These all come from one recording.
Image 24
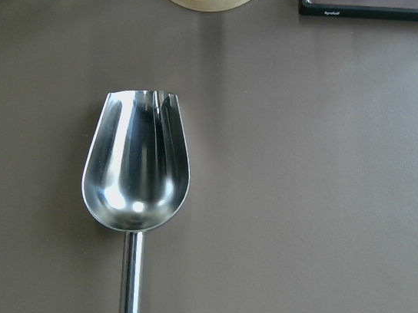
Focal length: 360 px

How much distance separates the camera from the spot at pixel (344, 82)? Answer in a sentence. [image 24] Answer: The z-distance from the camera to the spot at pixel (344, 82) is 368 mm.
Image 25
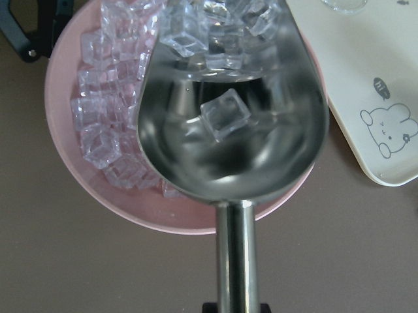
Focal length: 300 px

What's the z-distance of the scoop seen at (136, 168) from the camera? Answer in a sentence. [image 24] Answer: From the look of it, the scoop seen at (136, 168) is 342 mm from the camera.
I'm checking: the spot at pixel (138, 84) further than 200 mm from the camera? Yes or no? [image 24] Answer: yes
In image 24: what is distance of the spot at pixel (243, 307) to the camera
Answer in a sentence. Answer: The picture puts the spot at pixel (243, 307) at a depth of 340 mm.
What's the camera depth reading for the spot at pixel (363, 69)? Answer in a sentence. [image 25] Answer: The camera's distance to the spot at pixel (363, 69) comes out to 341 mm.
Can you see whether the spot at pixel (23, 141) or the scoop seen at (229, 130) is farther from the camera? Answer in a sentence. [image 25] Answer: Seen from the camera, of the spot at pixel (23, 141) and the scoop seen at (229, 130) the further one is the spot at pixel (23, 141).
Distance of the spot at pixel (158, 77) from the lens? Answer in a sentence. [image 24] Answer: The spot at pixel (158, 77) appears at a camera distance of 373 mm.
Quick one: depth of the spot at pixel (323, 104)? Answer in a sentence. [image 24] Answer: The camera sees the spot at pixel (323, 104) at a depth of 366 mm.
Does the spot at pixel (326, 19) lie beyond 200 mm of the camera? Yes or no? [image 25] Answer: yes
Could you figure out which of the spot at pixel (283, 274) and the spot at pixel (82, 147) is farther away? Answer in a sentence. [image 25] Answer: Comparing how far the spot at pixel (283, 274) and the spot at pixel (82, 147) are from the camera, the farther is the spot at pixel (283, 274).
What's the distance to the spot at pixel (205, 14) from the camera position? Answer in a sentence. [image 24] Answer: The spot at pixel (205, 14) sits 382 mm from the camera.
